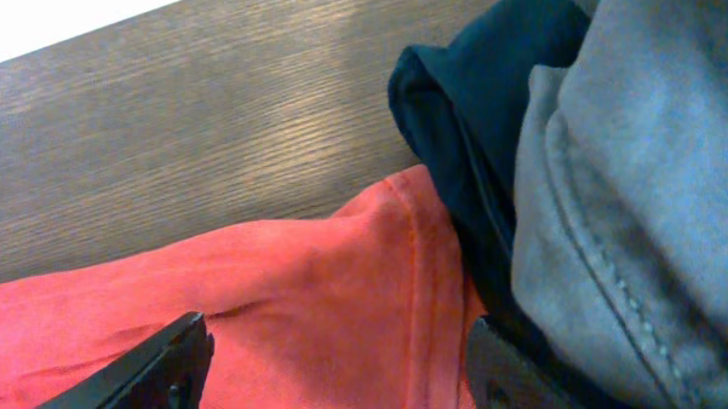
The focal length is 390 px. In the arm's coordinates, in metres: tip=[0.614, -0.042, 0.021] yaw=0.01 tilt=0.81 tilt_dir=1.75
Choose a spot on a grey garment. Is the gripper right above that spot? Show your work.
Grey garment: pixel (622, 247)
Going straight down, the gripper lands at: (347, 335)
Gap right in the picture ≈ 0.045 m
Gap up in the picture ≈ 0.010 m
Picture right, in the arm's axes = (cos(yaw), sin(yaw)) = (cos(0.01), sin(0.01)) = (1.000, 0.010)
Picture up, in the arm's axes = (-sin(yaw), cos(yaw)) = (-0.010, 1.000)
Move = gap right × picture right + gap up × picture up = 0.045 × (1.000, 0.010) + 0.010 × (-0.010, 1.000) = (0.045, 0.010) m
Goal = tip + move = (0.614, -0.042) + (0.045, 0.010) = (0.659, -0.032) m
Length of the move = √(0.045² + 0.010²) = 0.046 m
Lined up (within 0.02 m)? 0.046 ≥ 0.02, so no
